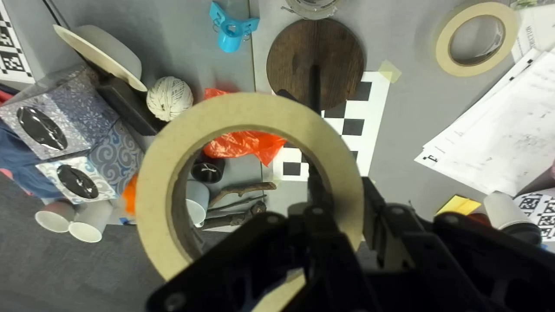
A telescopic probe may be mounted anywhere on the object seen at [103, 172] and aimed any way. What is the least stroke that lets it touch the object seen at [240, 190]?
approx. 0.187 m
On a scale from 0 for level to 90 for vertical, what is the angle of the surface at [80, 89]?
approx. 87°
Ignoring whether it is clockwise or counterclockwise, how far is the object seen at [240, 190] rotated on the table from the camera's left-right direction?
approx. 23°
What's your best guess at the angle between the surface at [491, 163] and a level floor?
approx. 2°
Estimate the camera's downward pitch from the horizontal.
approx. 51°
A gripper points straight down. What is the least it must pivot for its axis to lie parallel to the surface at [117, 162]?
approx. 4°
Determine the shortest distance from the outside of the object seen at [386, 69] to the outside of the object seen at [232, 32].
approx. 0.226 m
